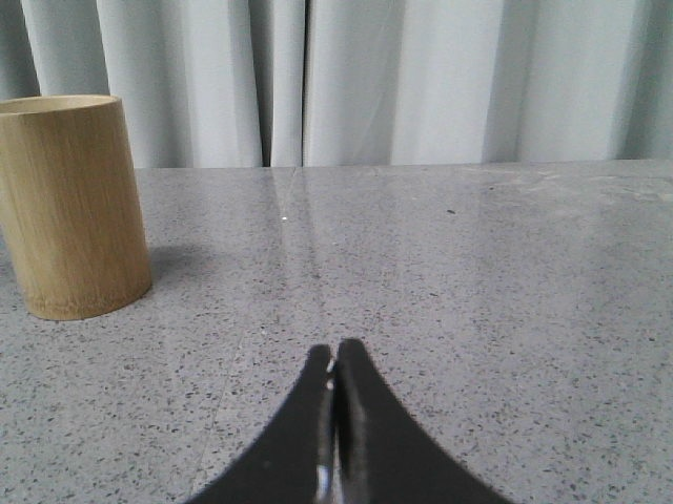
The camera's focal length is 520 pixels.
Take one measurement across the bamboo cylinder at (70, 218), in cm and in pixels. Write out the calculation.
True size ≈ 14.6 cm
Edges: (50, 96), (87, 316)
Apparent size = √((87 − 50)² + (316 − 96)²) = 223 px
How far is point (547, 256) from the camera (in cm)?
40.0
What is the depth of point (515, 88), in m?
0.666
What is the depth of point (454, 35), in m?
0.632
